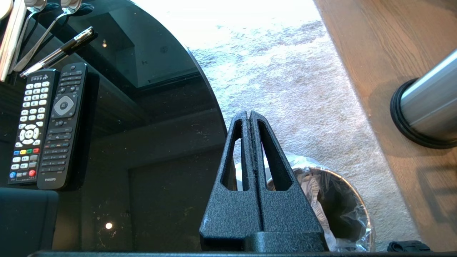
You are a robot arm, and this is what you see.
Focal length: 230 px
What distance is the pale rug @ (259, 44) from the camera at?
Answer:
87 centimeters
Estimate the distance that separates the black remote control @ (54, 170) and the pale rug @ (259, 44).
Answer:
76 centimeters
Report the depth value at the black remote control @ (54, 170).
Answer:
33 centimeters
